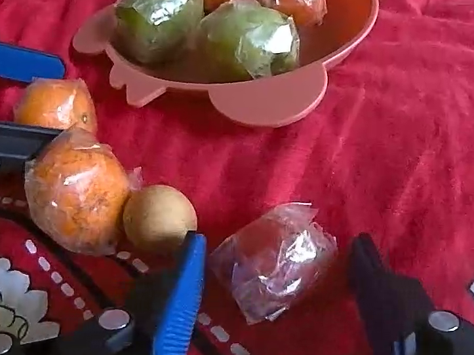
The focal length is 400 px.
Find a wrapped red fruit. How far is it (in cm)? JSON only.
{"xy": [276, 270], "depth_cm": 10.3}
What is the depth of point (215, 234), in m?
0.137
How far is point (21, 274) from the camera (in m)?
0.129
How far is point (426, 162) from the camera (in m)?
0.139
